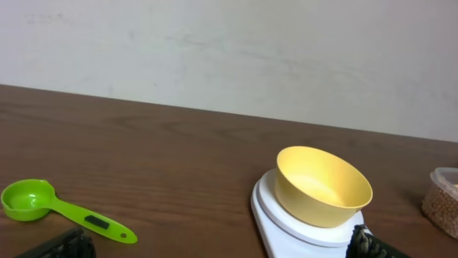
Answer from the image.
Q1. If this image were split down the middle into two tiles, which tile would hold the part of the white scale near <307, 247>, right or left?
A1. Right.

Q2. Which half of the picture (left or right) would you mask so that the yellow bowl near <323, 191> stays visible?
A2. Left.

